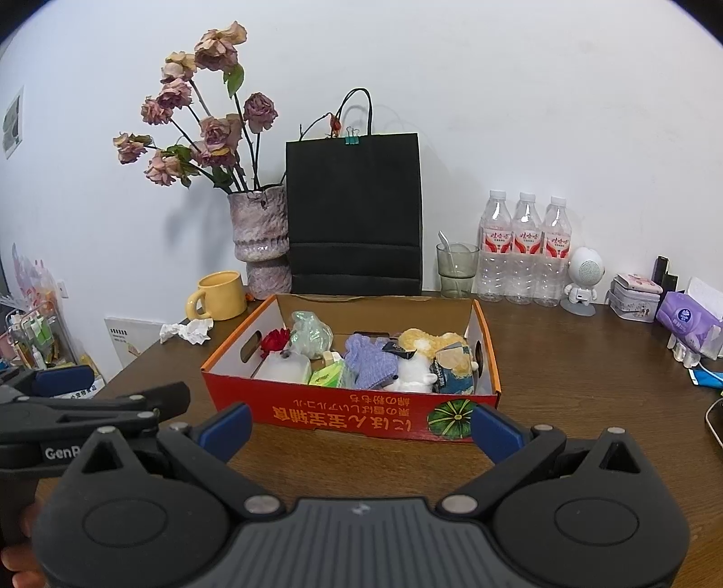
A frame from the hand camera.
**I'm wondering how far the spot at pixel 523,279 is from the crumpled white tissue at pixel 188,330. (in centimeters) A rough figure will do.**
67 cm

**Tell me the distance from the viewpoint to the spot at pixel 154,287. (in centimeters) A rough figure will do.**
95 cm

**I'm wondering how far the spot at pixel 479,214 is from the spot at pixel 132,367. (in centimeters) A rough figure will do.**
74 cm

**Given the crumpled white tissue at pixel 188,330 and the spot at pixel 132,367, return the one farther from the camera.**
the crumpled white tissue at pixel 188,330

